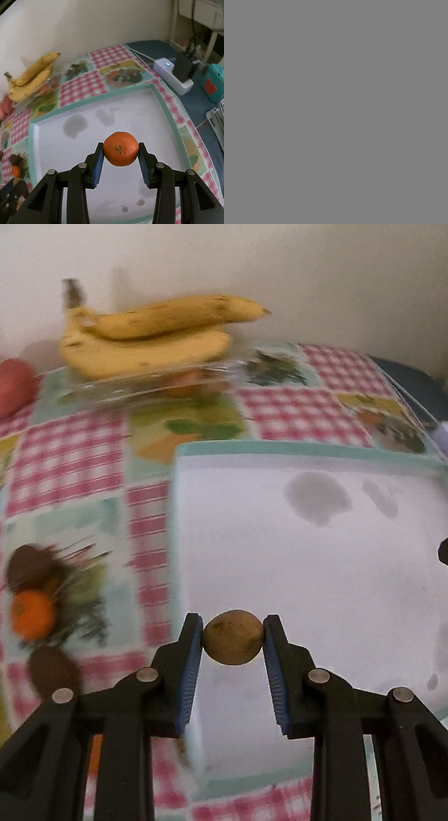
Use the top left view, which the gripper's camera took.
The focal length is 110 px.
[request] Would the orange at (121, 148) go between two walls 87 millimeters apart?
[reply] yes
